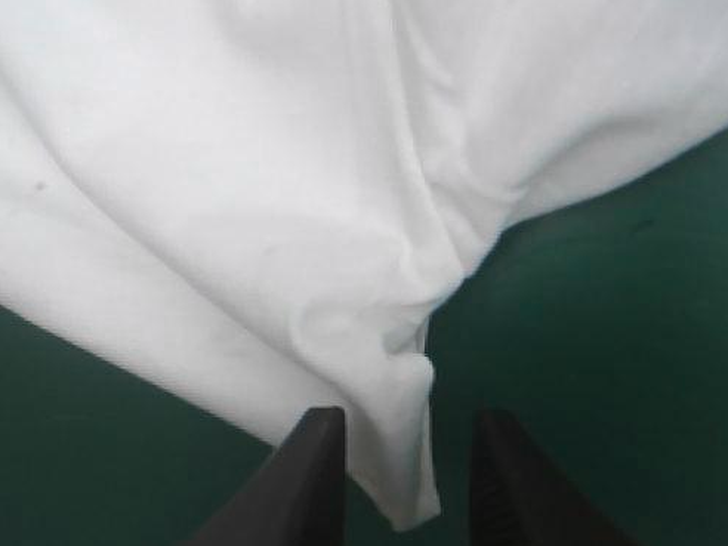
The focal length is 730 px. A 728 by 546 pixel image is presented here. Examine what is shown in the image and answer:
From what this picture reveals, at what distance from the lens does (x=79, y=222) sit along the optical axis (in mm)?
175

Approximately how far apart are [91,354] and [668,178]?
143mm

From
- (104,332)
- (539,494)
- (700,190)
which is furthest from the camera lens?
(104,332)

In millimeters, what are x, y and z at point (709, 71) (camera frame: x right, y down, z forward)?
(58, -34, 121)

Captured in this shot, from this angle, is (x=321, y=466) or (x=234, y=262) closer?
(x=321, y=466)

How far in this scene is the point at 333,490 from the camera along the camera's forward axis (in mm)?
107

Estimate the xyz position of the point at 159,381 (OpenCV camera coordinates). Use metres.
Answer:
(-0.046, 0.025, 0.170)

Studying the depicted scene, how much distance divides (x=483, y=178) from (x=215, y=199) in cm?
5.7

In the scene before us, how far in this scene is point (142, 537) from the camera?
0.638 ft

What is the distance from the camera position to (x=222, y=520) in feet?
0.28

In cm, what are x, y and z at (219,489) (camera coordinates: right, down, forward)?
(-3.5, 5.3, 18.2)

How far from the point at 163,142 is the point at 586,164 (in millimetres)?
88

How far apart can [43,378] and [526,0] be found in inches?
5.98

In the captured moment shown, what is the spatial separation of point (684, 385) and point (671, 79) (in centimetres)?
5.7

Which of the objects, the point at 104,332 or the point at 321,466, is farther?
the point at 104,332

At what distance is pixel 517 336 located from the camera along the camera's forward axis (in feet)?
0.48

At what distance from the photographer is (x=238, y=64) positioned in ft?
0.51

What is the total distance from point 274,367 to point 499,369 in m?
0.05

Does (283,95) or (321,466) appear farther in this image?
(283,95)

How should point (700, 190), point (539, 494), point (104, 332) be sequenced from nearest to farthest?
1. point (539, 494)
2. point (700, 190)
3. point (104, 332)

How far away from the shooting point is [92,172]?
6.34 inches

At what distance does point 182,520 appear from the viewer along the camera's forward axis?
188 mm

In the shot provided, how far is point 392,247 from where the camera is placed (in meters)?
0.14
